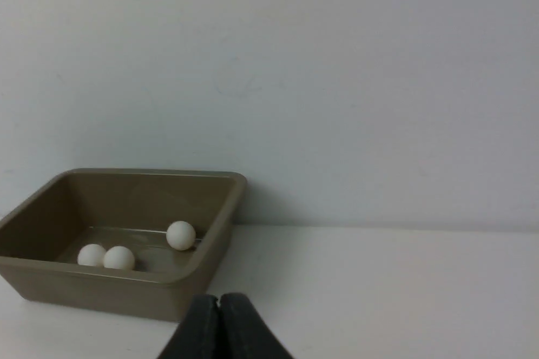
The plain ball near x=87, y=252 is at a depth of 64.6 centimeters.
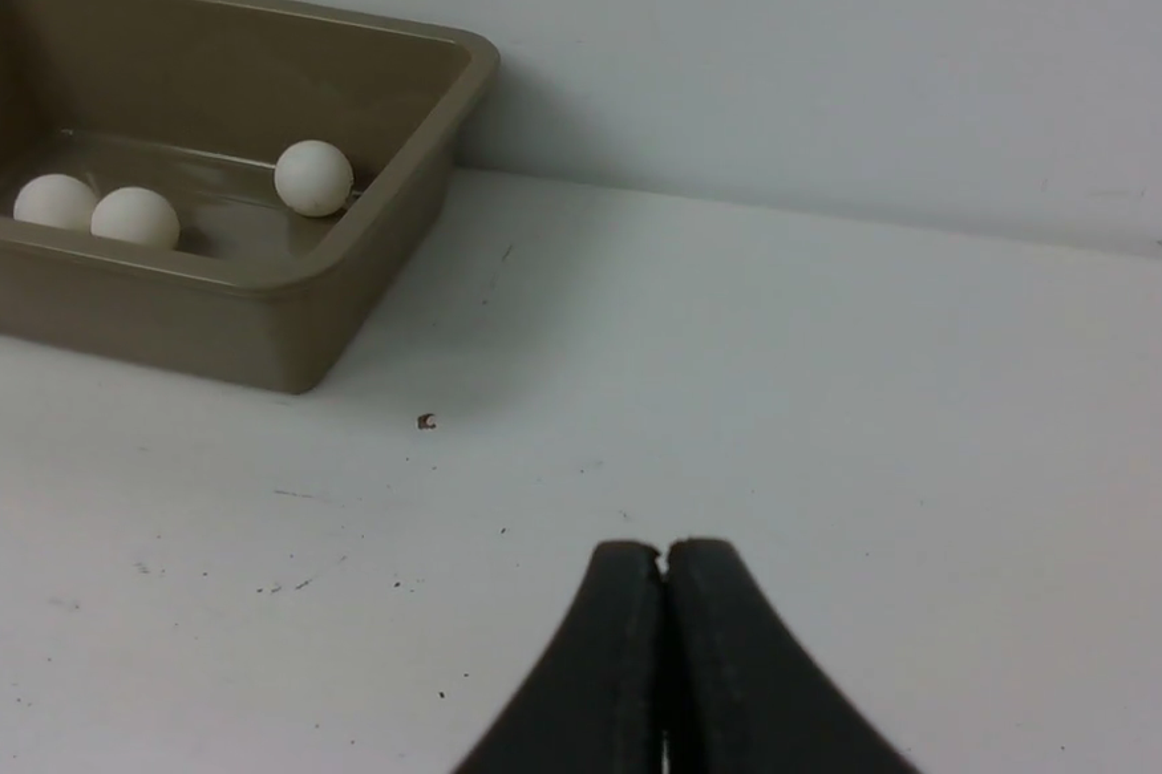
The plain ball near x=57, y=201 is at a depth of 59.5 centimeters.
